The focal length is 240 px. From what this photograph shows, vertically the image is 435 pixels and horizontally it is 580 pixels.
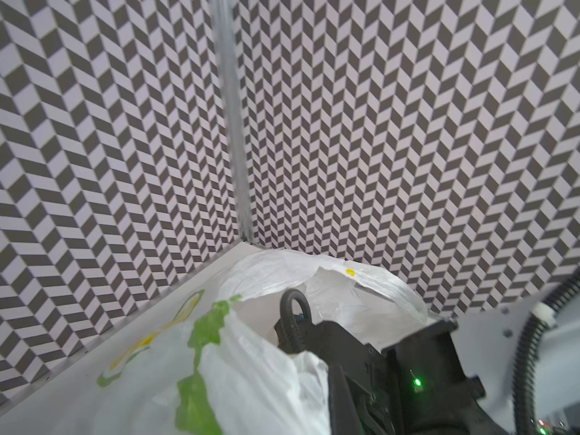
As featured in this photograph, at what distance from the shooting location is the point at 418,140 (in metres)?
0.450

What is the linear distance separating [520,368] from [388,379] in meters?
0.091

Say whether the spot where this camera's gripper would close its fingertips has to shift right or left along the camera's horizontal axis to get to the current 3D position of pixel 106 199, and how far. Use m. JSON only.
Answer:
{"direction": "left", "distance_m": 0.317}

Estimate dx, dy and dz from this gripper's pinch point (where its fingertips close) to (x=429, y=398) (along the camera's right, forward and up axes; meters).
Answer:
(0.087, 0.063, -0.062)

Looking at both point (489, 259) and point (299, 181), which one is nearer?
point (489, 259)

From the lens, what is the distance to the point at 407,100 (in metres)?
0.435

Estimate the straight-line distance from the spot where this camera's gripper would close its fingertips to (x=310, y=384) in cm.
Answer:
2.3

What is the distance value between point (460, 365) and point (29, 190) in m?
0.538

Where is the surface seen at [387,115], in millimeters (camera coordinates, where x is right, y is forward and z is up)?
(192, 464, 183)

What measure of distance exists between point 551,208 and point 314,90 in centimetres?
48.1

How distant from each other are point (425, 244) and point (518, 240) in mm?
165

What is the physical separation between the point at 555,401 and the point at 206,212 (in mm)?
649

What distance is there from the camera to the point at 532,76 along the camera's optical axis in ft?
1.075

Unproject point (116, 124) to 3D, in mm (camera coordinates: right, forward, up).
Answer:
(-278, 444, 139)

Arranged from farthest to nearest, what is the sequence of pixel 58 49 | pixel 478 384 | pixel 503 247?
pixel 503 247, pixel 58 49, pixel 478 384

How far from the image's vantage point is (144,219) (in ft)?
1.692

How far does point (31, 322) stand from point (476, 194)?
766mm

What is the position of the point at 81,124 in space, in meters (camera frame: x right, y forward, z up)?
(-0.302, 0.408, 0.125)

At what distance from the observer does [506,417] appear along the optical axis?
0.136m

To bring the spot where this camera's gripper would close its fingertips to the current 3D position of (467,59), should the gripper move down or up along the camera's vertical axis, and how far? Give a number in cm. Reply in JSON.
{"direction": "up", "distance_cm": 28.7}

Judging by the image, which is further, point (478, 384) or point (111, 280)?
point (111, 280)

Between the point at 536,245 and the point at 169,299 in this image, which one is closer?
the point at 536,245

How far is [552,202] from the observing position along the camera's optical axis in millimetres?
366

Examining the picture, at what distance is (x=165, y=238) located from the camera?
1.848ft

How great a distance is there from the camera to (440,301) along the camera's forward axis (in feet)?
1.790

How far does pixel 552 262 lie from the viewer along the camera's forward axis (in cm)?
39.6

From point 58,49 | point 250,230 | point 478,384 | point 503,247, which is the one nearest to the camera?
point 478,384
